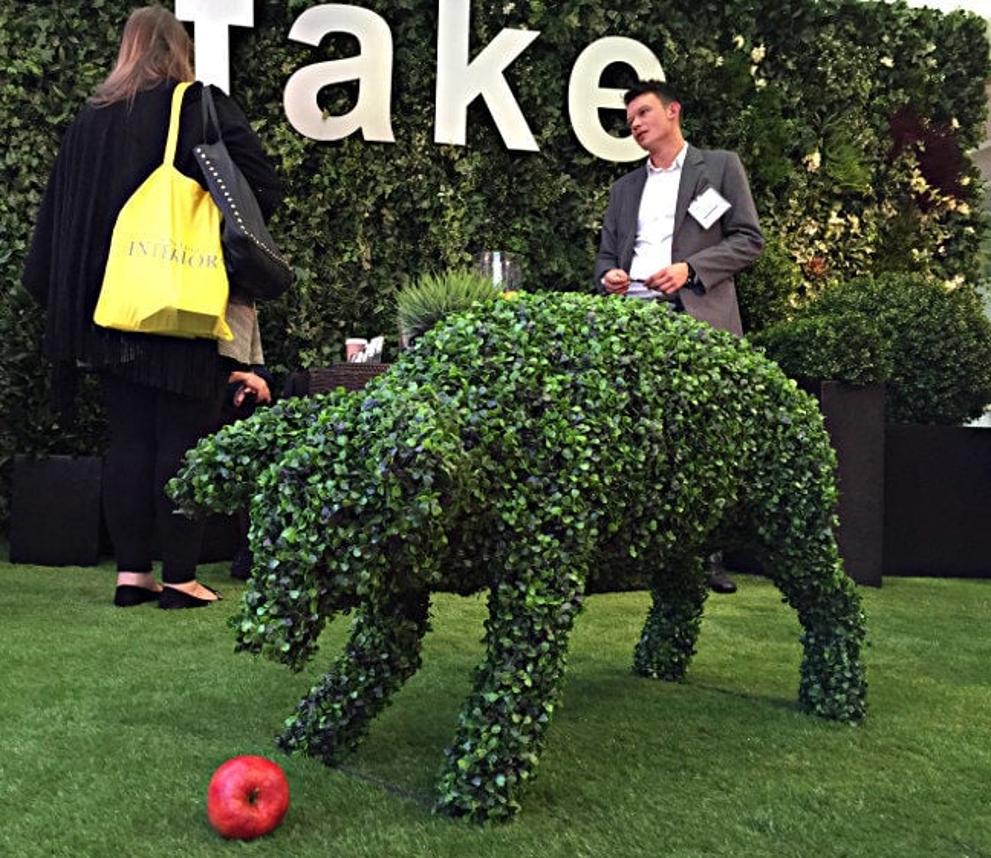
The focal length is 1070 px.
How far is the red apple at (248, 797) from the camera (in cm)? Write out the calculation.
Opposite edges: (248, 754), (248, 841)
Physical size ≈ 15.7 cm
Apparent size = 841 - 754 = 87 px
Depth = focal length * physical size / apparent size = 1070 * 15.7 / 87 = 193.1 cm
